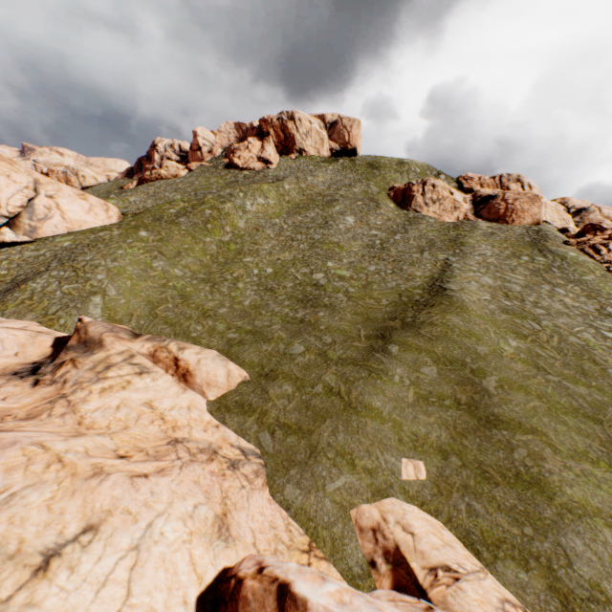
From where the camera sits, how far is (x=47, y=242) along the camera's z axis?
32219mm

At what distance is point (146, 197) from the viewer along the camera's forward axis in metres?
60.0

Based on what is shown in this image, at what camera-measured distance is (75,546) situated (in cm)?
661

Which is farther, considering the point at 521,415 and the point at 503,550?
the point at 521,415

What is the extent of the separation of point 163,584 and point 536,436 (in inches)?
634

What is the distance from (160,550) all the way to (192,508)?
141 centimetres

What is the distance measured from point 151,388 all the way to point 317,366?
31.4 ft

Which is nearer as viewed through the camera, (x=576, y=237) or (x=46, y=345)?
(x=46, y=345)

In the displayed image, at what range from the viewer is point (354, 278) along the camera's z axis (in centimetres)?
3225

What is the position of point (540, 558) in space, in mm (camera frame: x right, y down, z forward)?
(7816, 8421, 10188)

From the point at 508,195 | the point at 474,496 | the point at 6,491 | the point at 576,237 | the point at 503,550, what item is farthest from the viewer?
the point at 508,195

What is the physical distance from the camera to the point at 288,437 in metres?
14.6

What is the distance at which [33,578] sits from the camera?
596cm

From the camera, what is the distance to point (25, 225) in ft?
107

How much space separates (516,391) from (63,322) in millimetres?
29856

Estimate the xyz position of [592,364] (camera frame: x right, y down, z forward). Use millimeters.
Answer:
(18690, 3838, 19969)

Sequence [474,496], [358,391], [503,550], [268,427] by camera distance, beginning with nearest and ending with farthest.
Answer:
[503,550]
[474,496]
[268,427]
[358,391]

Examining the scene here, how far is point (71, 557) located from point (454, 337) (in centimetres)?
2139

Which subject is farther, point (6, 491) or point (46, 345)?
point (46, 345)

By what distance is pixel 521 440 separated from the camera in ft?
47.2

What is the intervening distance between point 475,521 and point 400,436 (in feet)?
13.7

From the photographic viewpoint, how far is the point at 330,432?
577 inches

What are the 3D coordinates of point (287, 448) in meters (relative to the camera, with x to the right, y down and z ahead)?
(-0.85, 6.54, 14.00)
